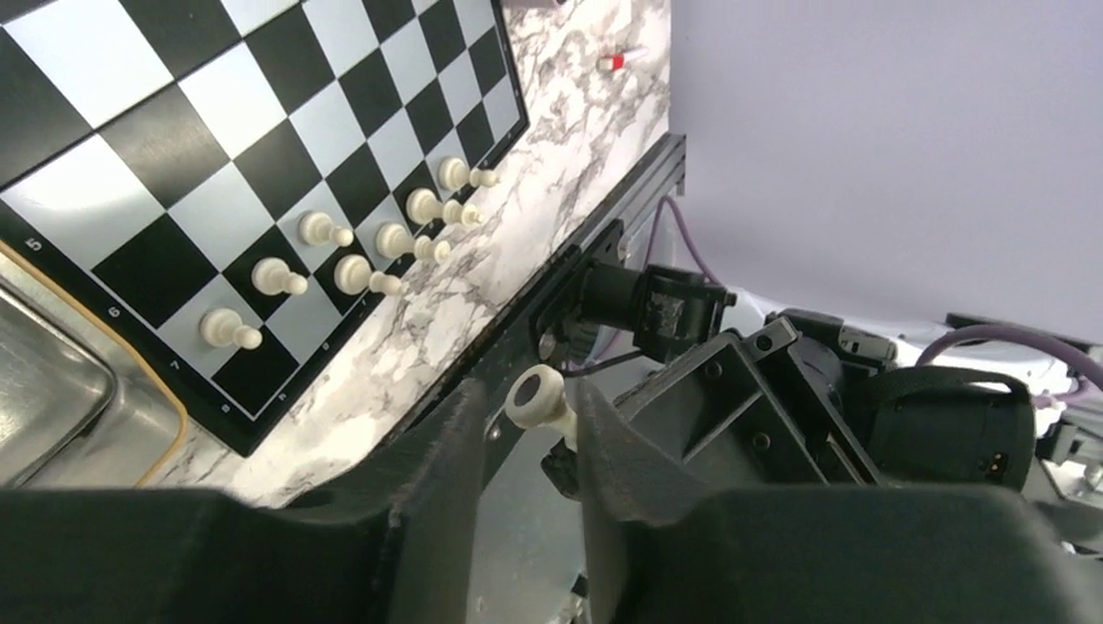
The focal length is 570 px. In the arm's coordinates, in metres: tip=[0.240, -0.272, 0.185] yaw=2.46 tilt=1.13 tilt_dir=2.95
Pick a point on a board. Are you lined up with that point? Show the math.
Board: pixel (208, 117)
Where the gripper would land if lowered straight down: (183, 290)
Gap right in the picture ≈ 0.024 m
Gap up in the picture ≈ 0.061 m
Picture right, in the arm's axes = (cos(yaw), sin(yaw)) = (cos(2.46), sin(2.46)) = (-0.777, 0.630)
Picture up, in the arm's axes = (-sin(yaw), cos(yaw)) = (-0.630, -0.777)
Move = gap right · picture right + gap up · picture up = 0.024 · (-0.777, 0.630) + 0.061 · (-0.630, -0.777) = (-0.057, -0.032) m
Goal = tip + move = (0.240, -0.272) + (-0.057, -0.032) = (0.183, -0.304) m
Distance to move = √((-0.057)² + (-0.032)²) = 0.065 m
Lined up (within 0.02 m)? 0.065 ≥ 0.02, so no
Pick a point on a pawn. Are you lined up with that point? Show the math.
Pawn: pixel (457, 174)
Where the gripper would land if lowered straight down: (183, 290)
Gap right in the picture ≈ 0.158 m
Gap up in the picture ≈ 0.019 m
Picture right, in the arm's axes = (cos(yaw), sin(yaw)) = (cos(2.46), sin(2.46)) = (-0.777, 0.630)
Picture up, in the arm's axes = (-sin(yaw), cos(yaw)) = (-0.630, -0.777)
Move = gap right · picture right + gap up · picture up = 0.158 · (-0.777, 0.630) + 0.019 · (-0.630, -0.777) = (-0.135, 0.085) m
Goal = tip + move = (0.240, -0.272) + (-0.135, 0.085) = (0.105, -0.187) m
Distance to move = √((-0.135)² + 0.085²) = 0.160 m
Lined up (within 0.02 m)? 0.160 ≥ 0.02, so no
